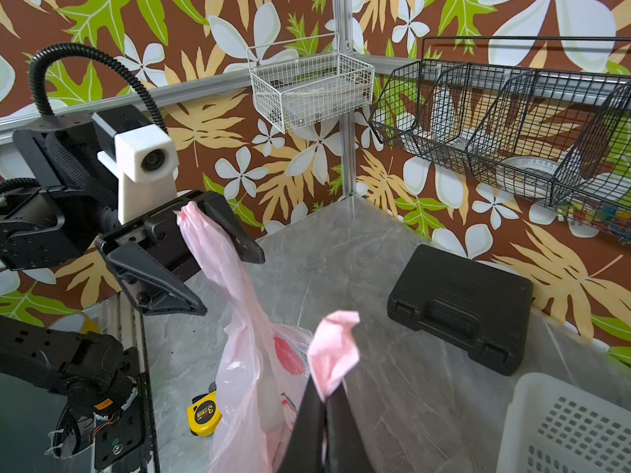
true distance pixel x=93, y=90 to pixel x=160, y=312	51 centimetres.
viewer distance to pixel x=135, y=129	19 centimetres.
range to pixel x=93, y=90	51 centimetres.
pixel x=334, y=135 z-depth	87 centimetres.
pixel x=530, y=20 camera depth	39 centimetres.
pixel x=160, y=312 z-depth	23 centimetres.
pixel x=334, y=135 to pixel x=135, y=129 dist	75 centimetres.
